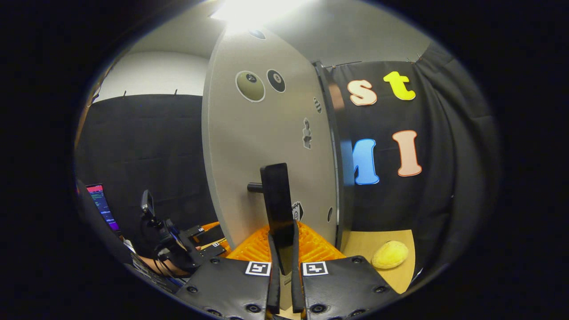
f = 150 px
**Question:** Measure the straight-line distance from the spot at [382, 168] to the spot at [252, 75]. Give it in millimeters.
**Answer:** 824 millimeters

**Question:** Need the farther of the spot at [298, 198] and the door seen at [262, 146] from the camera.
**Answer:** the spot at [298, 198]

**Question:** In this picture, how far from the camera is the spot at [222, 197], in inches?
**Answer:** 3.8 inches

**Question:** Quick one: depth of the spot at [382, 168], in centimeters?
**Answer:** 67.7 centimeters

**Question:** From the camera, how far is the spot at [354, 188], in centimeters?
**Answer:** 76.5 centimeters

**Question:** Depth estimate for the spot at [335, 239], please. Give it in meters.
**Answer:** 0.395 meters

